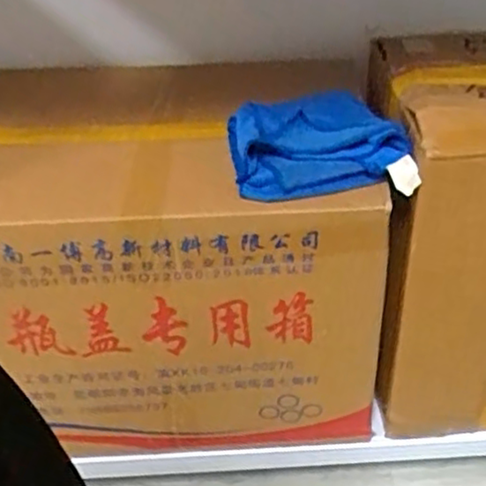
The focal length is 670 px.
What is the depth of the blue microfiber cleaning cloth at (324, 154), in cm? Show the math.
Edges: (228, 150), (410, 141)
Physical size ≈ 22.2 cm
Size in pixels = √((410 - 228)² + (150 - 141)²) = 182 px
Depth = focal length × physical size / size in pixels = 670 × 22.2 / 182 = 81.7 cm
